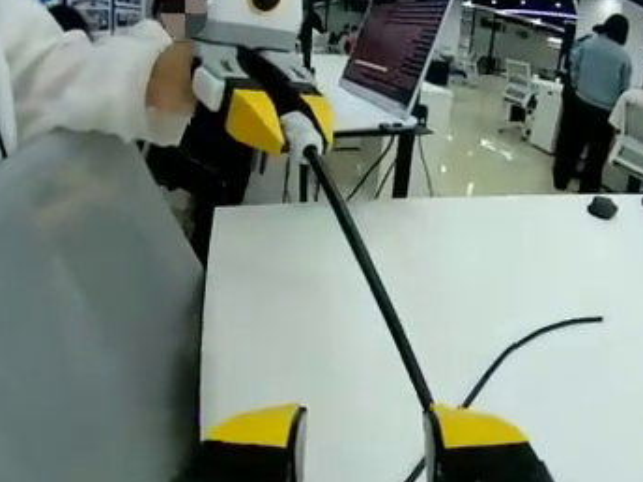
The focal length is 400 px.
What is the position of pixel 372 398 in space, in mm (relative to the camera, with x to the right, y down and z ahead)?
(44, 145, 339)

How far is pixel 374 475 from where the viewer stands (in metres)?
0.270

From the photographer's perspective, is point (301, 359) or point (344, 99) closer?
point (301, 359)

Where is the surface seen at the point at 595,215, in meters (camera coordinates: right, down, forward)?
(0.581, -0.053, 0.694)

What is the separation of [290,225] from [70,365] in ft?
1.377

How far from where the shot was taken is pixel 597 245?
1.927ft

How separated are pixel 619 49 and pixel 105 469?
3211 millimetres

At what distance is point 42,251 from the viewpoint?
9.77 inches

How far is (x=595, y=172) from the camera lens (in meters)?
2.514

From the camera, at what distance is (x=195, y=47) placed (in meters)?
0.260

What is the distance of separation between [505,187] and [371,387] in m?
2.828

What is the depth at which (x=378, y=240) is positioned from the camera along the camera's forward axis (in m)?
0.584

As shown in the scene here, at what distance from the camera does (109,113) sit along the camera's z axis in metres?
0.314

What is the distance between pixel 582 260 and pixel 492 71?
5661mm

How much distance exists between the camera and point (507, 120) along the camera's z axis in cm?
417.6

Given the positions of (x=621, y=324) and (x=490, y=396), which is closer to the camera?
(x=490, y=396)

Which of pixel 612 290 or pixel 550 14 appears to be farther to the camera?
pixel 550 14

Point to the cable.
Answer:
[371,273]
